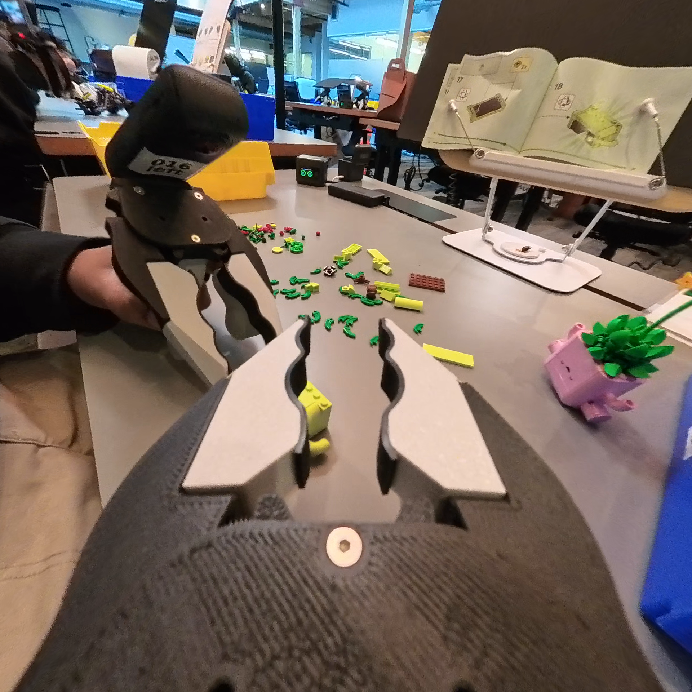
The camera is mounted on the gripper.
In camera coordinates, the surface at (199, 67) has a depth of 115 centimeters.
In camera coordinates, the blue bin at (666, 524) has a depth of 17 centimeters.
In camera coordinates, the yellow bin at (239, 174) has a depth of 57 centimeters.
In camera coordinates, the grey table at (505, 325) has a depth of 33 centimeters.
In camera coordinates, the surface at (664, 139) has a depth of 30 centimeters.
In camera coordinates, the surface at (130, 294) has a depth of 21 centimeters.
